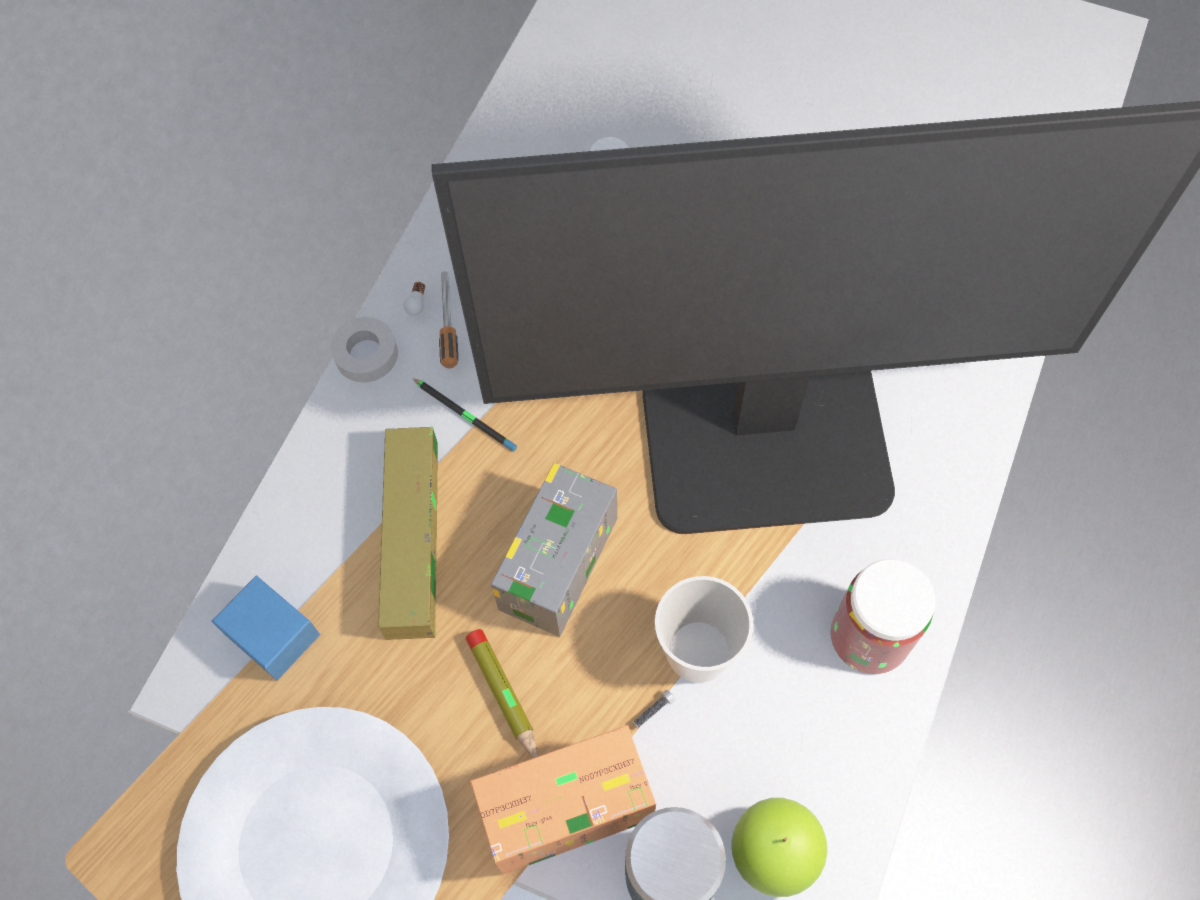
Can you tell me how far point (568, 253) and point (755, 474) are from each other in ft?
1.225

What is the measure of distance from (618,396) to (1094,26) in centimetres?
69.7

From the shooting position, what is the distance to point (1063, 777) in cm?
170.6

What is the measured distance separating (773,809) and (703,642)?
0.550 feet

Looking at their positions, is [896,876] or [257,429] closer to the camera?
[896,876]

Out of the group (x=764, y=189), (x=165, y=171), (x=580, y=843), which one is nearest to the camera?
(x=764, y=189)

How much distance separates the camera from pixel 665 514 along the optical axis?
1.145m

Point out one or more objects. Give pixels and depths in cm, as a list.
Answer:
- cup (703,627): 110.6 cm
- pen (466,415): 119.4 cm

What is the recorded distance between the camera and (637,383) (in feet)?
3.427

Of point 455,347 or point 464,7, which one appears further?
point 464,7

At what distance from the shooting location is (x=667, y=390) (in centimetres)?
119.8

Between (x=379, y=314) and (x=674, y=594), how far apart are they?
17.04 inches

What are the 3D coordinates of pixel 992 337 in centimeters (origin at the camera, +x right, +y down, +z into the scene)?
(31.9, -9.2, 102.6)

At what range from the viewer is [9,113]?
7.297 ft

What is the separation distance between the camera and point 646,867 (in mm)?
922

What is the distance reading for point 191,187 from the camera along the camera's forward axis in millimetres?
2149

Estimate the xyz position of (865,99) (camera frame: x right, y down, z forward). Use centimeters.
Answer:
(28.5, -37.7, 135.5)

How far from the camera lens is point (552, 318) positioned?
0.939 m
